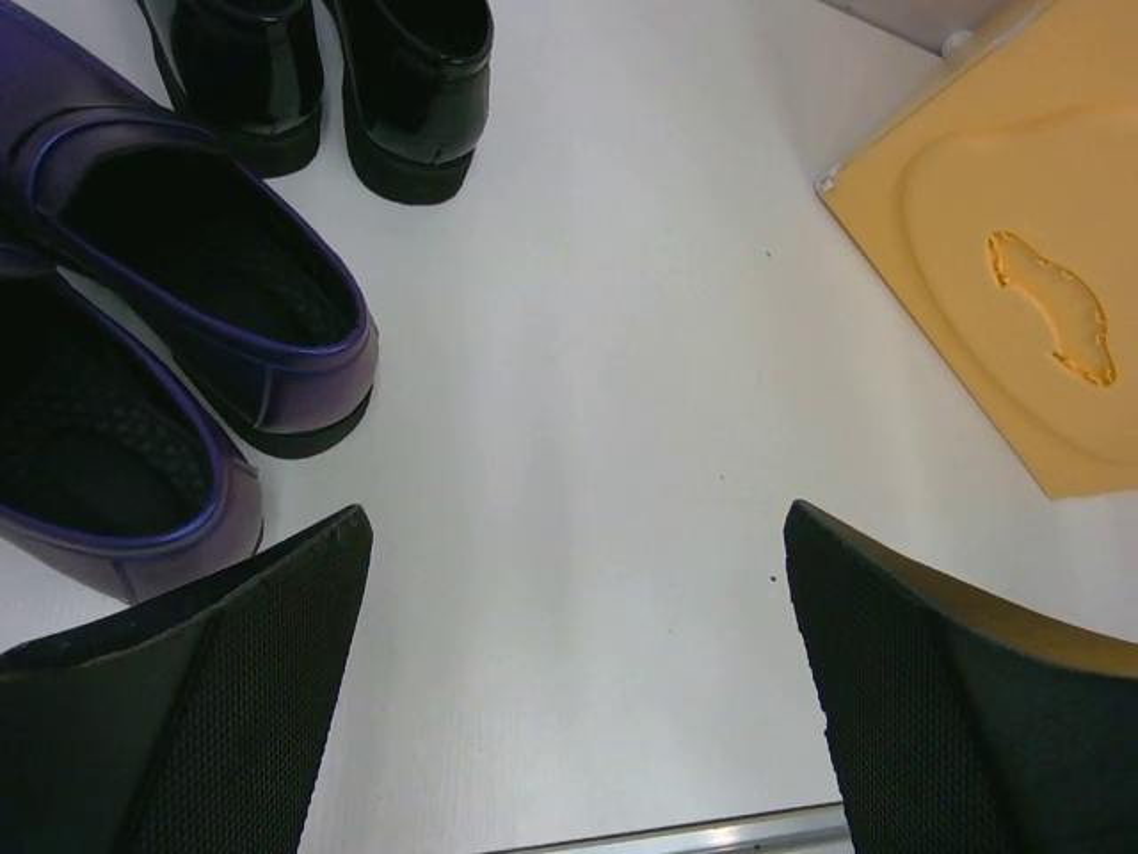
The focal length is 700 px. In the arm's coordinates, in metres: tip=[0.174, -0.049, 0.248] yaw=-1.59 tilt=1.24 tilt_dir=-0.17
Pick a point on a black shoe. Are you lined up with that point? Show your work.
Black shoe: pixel (416, 54)
Where the gripper would land if it went straight down: (382, 605)
Offset right in the image ≈ -0.023 m (as if seen from straight overhead; perspective puts the point's pixel right of the landing spot)
Offset up in the image ≈ 0.256 m
Image right, in the arm's axes = (cos(yaw), sin(yaw)) = (cos(-1.59), sin(-1.59)) = (-0.019, -1.000)
Image up, in the arm's axes = (-sin(yaw), cos(yaw)) = (1.000, -0.019)
Move = offset right × image right + offset up × image up = -0.023 × (-0.019, -1.000) + 0.256 × (1.000, -0.019) = (0.256, 0.018) m
Goal = tip + move = (0.174, -0.049) + (0.256, 0.018) = (0.430, -0.031) m
Distance to move = √(0.256² + 0.018²) = 0.257 m
Lined up (within 0.02 m)? 0.257 ≥ 0.02, so no
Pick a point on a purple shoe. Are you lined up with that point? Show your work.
Purple shoe: pixel (125, 187)
Where the gripper would land if it went straight down: (382, 605)
Offset right in the image ≈ -0.131 m
Offset up in the image ≈ 0.154 m
Image right, in the arm's axes = (cos(yaw), sin(yaw)) = (cos(-1.59), sin(-1.59)) = (-0.019, -1.000)
Image up, in the arm's axes = (-sin(yaw), cos(yaw)) = (1.000, -0.019)
Move = offset right × image right + offset up × image up = -0.131 × (-0.019, -1.000) + 0.154 × (1.000, -0.019) = (0.156, 0.128) m
Goal = tip + move = (0.174, -0.049) + (0.156, 0.128) = (0.330, 0.079) m
Distance to move = √(0.156² + 0.128²) = 0.202 m
Lined up (within 0.02 m)? 0.202 ≥ 0.02, so no
